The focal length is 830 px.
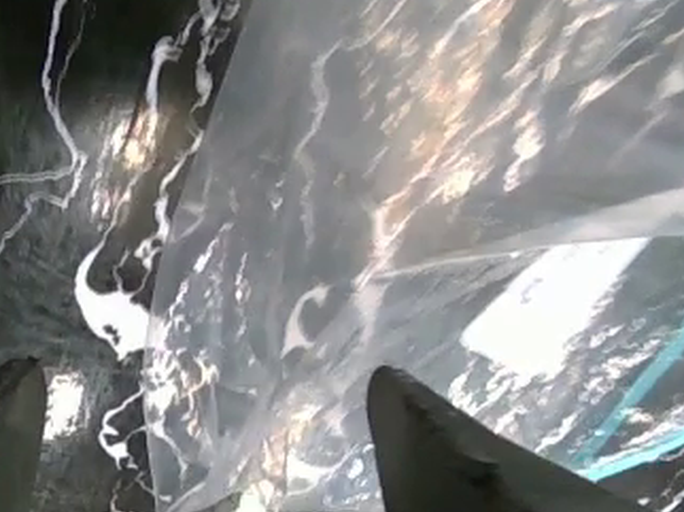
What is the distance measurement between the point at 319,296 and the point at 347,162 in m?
0.037

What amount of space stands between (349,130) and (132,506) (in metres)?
0.126

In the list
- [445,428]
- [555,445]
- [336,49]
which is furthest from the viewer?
[555,445]

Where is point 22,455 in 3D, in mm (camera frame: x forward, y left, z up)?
(137, 56, -35)

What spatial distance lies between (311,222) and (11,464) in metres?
0.092

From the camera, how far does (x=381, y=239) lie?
0.675ft

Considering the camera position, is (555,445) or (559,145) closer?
(559,145)

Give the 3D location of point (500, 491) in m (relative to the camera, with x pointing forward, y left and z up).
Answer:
(0.095, -0.017, -0.026)

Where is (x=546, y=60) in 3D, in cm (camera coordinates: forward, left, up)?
(19.3, -4.5, 4.3)

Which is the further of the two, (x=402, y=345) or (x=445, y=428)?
(x=402, y=345)

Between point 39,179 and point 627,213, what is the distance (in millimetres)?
149

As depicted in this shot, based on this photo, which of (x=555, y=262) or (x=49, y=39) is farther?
(x=555, y=262)

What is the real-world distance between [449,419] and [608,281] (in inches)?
5.09

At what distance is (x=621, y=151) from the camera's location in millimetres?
214

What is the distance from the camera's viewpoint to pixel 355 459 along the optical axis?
0.249 metres

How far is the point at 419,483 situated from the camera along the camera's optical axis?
0.122m

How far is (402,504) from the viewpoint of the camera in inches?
5.22

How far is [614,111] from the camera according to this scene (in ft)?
0.680

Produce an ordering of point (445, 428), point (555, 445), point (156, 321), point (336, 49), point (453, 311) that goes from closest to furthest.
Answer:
point (445, 428), point (336, 49), point (156, 321), point (453, 311), point (555, 445)

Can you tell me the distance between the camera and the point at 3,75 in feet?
0.505

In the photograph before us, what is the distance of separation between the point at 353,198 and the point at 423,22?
1.67 inches

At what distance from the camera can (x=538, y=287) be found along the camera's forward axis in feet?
0.761

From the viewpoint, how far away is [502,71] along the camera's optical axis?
7.51 inches
